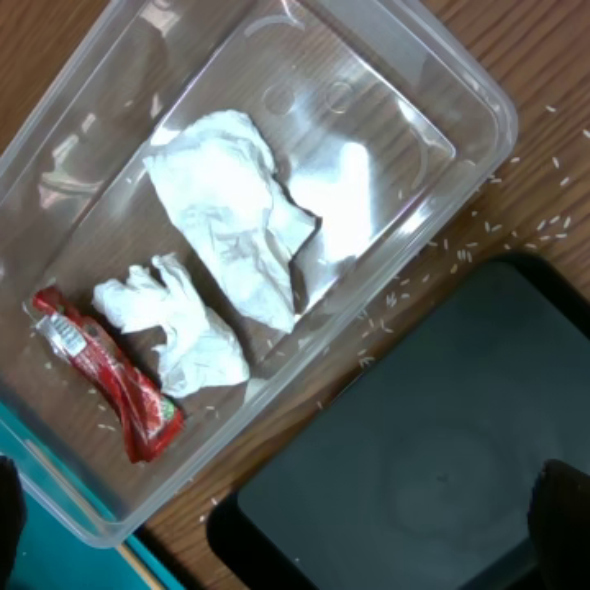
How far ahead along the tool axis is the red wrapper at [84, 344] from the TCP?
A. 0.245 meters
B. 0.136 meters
A. 0.245 meters
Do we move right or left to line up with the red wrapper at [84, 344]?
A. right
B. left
B. left
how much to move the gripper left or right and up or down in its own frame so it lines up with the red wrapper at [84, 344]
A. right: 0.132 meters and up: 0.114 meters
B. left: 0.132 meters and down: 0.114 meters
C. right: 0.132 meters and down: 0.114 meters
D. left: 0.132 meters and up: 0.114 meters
B. left: 0.132 meters and down: 0.114 meters
